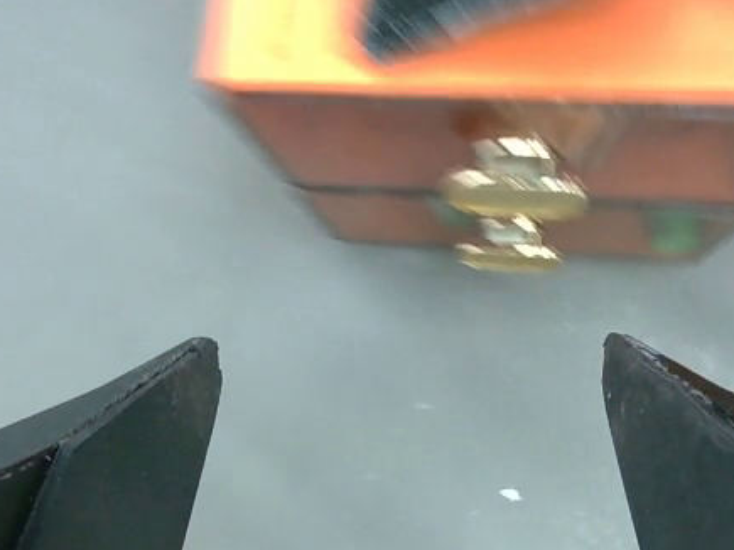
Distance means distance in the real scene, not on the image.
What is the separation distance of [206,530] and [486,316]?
6.04 inches

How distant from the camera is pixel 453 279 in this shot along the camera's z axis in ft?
0.967

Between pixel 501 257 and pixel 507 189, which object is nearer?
pixel 507 189

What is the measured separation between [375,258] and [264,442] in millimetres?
96

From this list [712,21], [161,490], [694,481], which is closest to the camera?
[694,481]

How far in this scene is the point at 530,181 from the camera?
179 millimetres

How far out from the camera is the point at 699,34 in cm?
15.1

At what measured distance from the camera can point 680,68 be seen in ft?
0.492

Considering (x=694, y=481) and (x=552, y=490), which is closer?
(x=694, y=481)

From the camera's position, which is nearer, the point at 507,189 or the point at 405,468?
the point at 507,189

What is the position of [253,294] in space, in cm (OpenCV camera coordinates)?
(-5.2, 0.9, 31.1)

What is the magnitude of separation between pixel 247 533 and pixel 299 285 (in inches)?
4.34

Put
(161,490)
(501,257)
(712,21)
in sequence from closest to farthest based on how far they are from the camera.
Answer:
(161,490) → (712,21) → (501,257)

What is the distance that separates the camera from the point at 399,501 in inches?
10.94

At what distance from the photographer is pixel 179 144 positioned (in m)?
0.336

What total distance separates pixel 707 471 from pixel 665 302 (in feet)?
0.656

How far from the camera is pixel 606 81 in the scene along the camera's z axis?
0.501 feet

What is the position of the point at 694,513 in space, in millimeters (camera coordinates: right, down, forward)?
(50, 36, 97)

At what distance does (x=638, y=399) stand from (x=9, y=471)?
102 mm

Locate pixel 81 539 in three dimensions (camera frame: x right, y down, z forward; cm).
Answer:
(-3.9, 3.6, 9.2)

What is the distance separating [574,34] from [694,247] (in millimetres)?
136

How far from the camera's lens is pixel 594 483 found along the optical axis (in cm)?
26.5

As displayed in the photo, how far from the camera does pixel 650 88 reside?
0.151 meters
